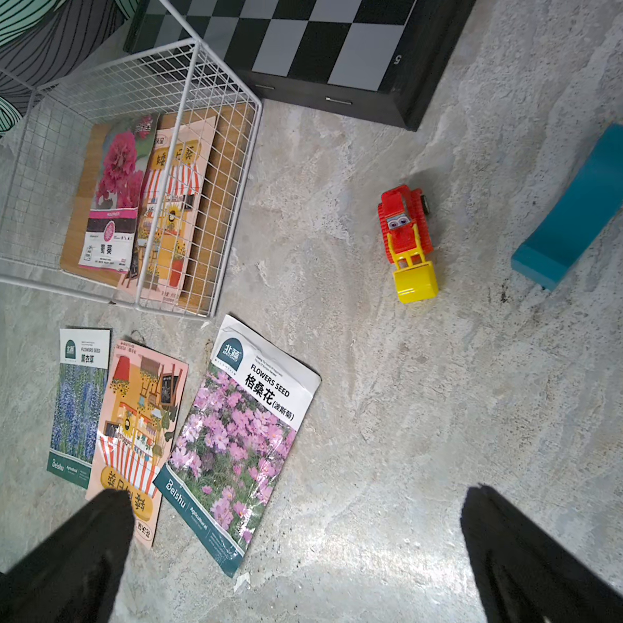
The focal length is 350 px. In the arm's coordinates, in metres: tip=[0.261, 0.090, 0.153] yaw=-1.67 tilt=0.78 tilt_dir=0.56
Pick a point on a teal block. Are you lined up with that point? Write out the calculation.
Teal block: pixel (622, 159)
Where the gripper would land if lowered vertically: (413, 420)
Error right in the picture ~ 0.111 m
Error up in the picture ~ 0.132 m
Picture right, in the arm's axes = (cos(yaw), sin(yaw)) = (cos(-1.67), sin(-1.67)) = (-0.099, -0.995)
Picture up, in the arm's axes = (-sin(yaw), cos(yaw)) = (0.995, -0.099)
Move = error right * picture right + error up * picture up = 0.111 * (-0.099, -0.995) + 0.132 * (0.995, -0.099) = (0.120, -0.124) m
Goal = tip + move = (0.261, 0.090) + (0.120, -0.124) = (0.381, -0.034) m
Distance to move = sqrt(0.120**2 + (-0.124)**2) = 0.173 m
Lined up (within 0.02 m)? 0.173 >= 0.02, so no
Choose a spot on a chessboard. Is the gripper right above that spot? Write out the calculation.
Chessboard: pixel (349, 57)
Where the gripper would land if lowered vertically: (413, 420)
Error right in the picture ~ -0.027 m
Error up in the picture ~ 0.235 m
Picture right, in the arm's axes = (cos(yaw), sin(yaw)) = (cos(-1.67), sin(-1.67)) = (-0.099, -0.995)
Picture up, in the arm's axes = (-sin(yaw), cos(yaw)) = (0.995, -0.099)
Move = error right * picture right + error up * picture up = -0.027 * (-0.099, -0.995) + 0.235 * (0.995, -0.099) = (0.236, 0.004) m
Goal = tip + move = (0.261, 0.090) + (0.236, 0.004) = (0.497, 0.094) m
Distance to move = sqrt(0.236**2 + 0.004**2) = 0.236 m
Lined up (within 0.02 m)? 0.236 >= 0.02, so no
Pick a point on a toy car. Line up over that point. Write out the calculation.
Toy car: pixel (404, 211)
Where the gripper would land if lowered vertically: (413, 420)
Error right in the picture ~ 0.006 m, ignoring height (the point only appears left of the landing spot because of the viewpoint)
Error up in the picture ~ 0.123 m
Picture right, in the arm's axes = (cos(yaw), sin(yaw)) = (cos(-1.67), sin(-1.67)) = (-0.099, -0.995)
Picture up, in the arm's axes = (-sin(yaw), cos(yaw)) = (0.995, -0.099)
Move = error right * picture right + error up * picture up = 0.006 * (-0.099, -0.995) + 0.123 * (0.995, -0.099) = (0.122, -0.018) m
Goal = tip + move = (0.261, 0.090) + (0.122, -0.018) = (0.383, 0.072) m
Distance to move = sqrt(0.122**2 + (-0.018)**2) = 0.123 m
Lined up already (within 0.02 m)? 0.123 >= 0.02, so no
